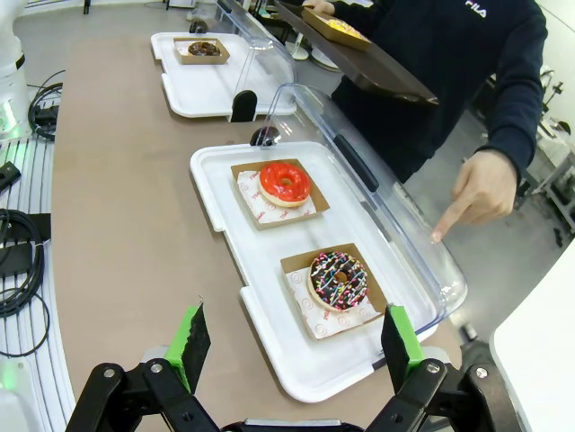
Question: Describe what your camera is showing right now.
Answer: Donuts in small cardboard trays sit on white trays with clear covers, while a person in a dark top stands beside the table holding a dark tray with another donut.

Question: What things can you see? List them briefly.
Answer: Donuts, cardboard trays, white trays, clear covers, a person, black cables

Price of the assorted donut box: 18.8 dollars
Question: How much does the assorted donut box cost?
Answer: The assorted donut box costs 18.8 dollars.

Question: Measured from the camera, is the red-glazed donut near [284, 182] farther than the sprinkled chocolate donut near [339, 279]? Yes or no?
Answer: Yes

